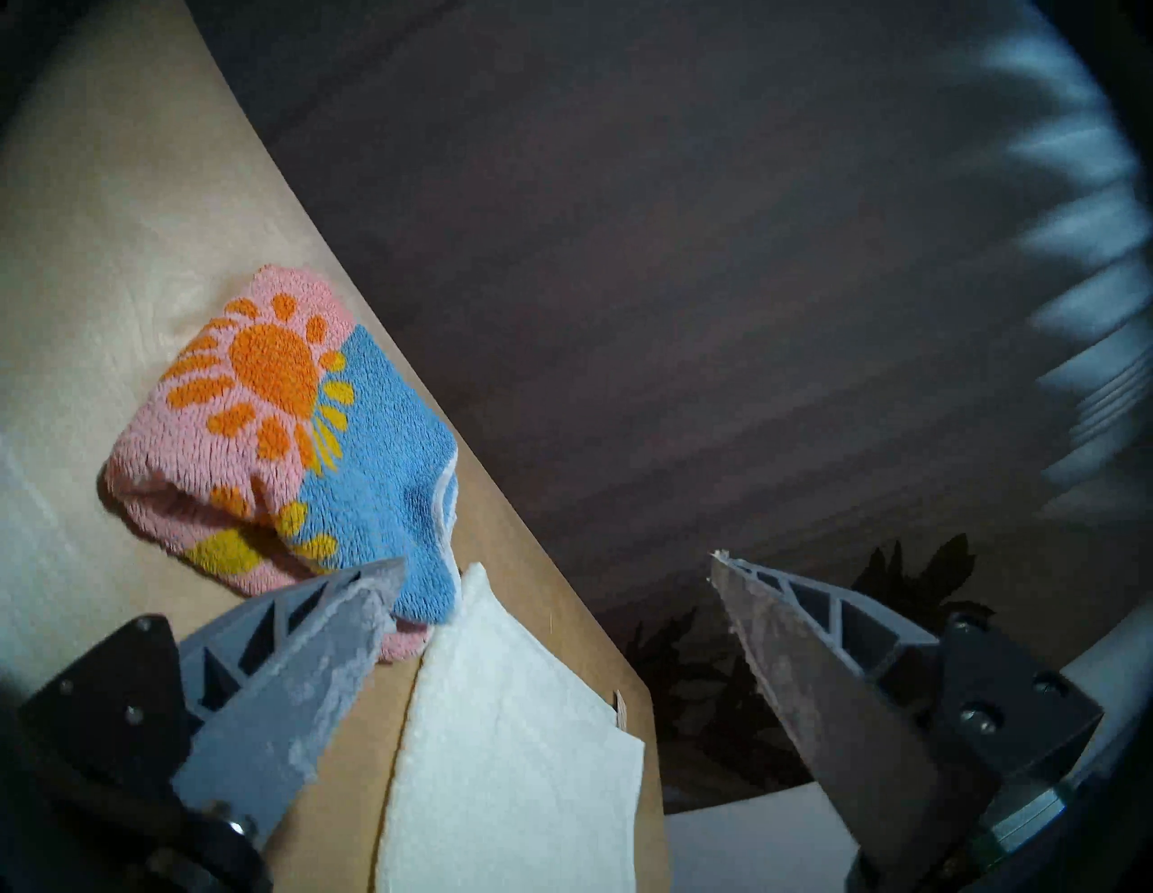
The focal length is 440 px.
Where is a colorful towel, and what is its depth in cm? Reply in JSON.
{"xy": [299, 423], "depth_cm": 17.3}
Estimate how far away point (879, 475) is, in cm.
107.2
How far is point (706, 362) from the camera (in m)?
0.93
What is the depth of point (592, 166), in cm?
75.7
